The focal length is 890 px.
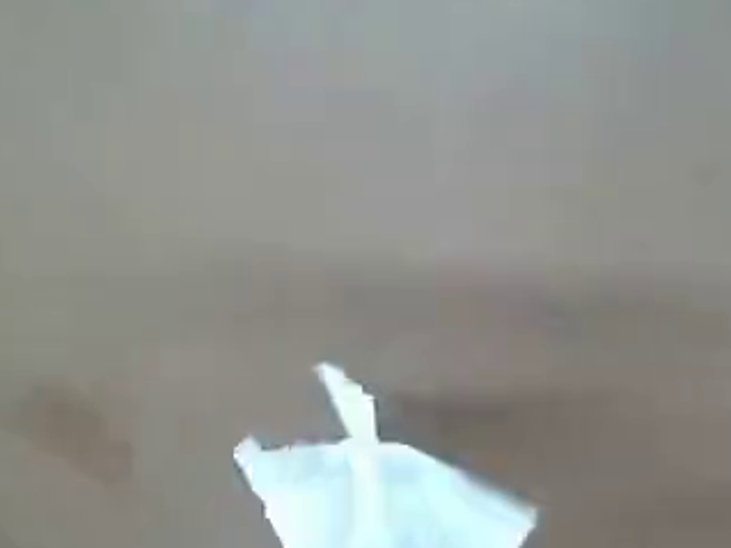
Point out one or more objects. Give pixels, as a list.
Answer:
- tissue [397, 544]

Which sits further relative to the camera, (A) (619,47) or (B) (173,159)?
(B) (173,159)

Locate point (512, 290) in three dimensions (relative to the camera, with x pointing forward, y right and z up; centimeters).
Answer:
(45.7, 7.6, -0.9)

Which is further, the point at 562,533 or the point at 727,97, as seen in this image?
the point at 562,533

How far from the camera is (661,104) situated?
0.434m

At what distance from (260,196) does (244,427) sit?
127 mm

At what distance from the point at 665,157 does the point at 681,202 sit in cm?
2.4

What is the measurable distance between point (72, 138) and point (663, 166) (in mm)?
297

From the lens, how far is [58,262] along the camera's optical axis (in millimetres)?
482

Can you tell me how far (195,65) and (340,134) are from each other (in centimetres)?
7.8

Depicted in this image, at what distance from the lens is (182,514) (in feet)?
1.644

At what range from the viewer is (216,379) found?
1.590ft

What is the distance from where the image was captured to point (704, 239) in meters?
0.442

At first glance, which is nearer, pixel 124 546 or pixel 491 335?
pixel 491 335

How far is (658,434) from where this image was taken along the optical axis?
46.2 centimetres

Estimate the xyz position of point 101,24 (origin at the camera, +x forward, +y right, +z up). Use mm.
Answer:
(458, -128, 121)

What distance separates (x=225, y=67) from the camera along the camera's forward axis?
0.455 metres

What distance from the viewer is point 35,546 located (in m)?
0.516
